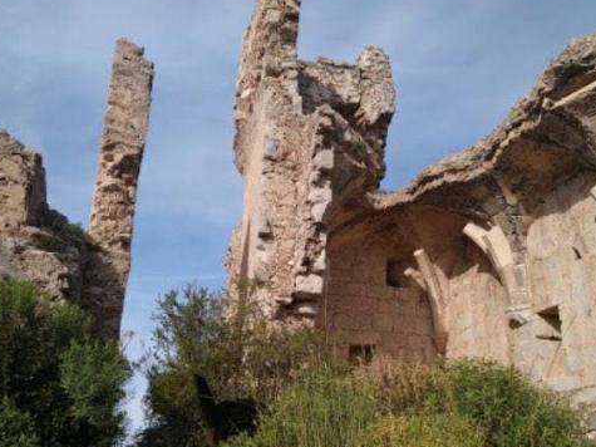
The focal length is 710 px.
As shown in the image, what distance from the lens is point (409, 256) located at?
44.9 ft

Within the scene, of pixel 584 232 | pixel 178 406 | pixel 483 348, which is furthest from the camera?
pixel 483 348

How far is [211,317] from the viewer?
8481mm

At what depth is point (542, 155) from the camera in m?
10.5

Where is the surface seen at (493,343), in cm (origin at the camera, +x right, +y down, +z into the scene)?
(331, 202, 1194)

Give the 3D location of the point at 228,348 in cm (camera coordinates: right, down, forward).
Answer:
(-78, 141, 806)

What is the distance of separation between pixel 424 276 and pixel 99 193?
6039 millimetres

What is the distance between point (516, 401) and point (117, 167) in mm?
7792

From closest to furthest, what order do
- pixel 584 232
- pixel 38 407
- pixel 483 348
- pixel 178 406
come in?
pixel 38 407 → pixel 178 406 → pixel 584 232 → pixel 483 348

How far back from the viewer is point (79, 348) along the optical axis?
6.77 metres

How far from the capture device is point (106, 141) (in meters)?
11.8

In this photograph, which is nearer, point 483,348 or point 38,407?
point 38,407

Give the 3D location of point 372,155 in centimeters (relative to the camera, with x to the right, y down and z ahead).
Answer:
(125, -116, 1199)

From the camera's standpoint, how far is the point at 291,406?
20.7ft

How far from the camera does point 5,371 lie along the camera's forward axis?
21.2ft

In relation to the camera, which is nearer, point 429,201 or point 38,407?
point 38,407

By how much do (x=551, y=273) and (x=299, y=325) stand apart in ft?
13.2

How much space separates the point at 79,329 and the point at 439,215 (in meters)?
7.30

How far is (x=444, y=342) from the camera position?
13.0 m

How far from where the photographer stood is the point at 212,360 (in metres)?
7.95

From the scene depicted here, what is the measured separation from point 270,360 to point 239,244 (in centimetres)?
492

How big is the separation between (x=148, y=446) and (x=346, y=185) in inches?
209

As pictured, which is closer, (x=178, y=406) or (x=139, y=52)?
(x=178, y=406)
